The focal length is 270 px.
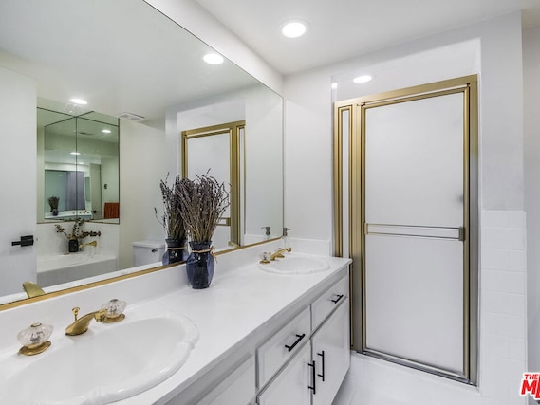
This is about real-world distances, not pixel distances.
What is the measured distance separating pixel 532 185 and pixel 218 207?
1.89 meters

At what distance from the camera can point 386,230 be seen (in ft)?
6.41

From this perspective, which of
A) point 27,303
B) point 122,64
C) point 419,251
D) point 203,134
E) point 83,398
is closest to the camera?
point 83,398

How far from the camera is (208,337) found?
0.83 m

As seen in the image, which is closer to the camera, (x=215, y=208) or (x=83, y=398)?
(x=83, y=398)

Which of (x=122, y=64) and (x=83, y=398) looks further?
(x=122, y=64)

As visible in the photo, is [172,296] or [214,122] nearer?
[172,296]

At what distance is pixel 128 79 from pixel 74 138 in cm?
35

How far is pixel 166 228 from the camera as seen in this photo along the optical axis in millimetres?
1273

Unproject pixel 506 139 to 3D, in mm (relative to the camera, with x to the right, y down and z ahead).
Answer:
(1299, -345, 1538)

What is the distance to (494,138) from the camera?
156 cm

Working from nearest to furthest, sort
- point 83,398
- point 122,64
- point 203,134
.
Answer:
point 83,398
point 122,64
point 203,134

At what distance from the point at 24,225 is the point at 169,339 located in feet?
1.97

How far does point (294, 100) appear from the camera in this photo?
2.19m

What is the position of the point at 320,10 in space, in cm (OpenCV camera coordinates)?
(27, -105, 150)

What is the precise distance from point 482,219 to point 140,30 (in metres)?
2.02

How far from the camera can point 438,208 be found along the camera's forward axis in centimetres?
180

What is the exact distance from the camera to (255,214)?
1940 millimetres

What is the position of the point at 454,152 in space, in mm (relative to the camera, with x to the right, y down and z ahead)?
(1156, -317, 1748)

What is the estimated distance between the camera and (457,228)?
1.75 meters

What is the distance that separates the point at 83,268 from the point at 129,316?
25 centimetres

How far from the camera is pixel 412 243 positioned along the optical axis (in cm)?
188

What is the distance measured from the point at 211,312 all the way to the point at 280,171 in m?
1.39
